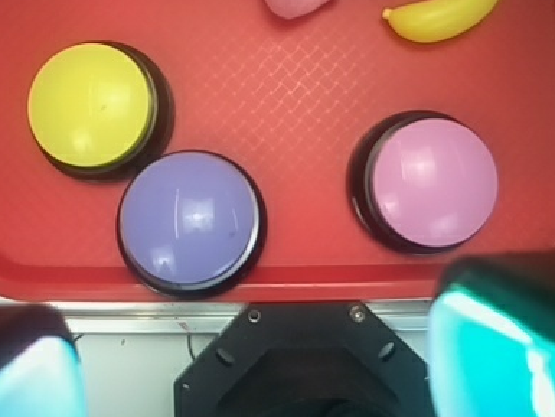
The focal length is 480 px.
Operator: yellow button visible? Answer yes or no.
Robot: Yes
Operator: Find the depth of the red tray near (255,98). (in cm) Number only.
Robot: 29.5
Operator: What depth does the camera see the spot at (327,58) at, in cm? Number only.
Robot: 29.7
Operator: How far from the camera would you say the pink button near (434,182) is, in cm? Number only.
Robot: 26.6
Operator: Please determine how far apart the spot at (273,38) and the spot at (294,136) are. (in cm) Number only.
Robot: 6.5
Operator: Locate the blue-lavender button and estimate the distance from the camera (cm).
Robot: (192,218), 25.0 cm
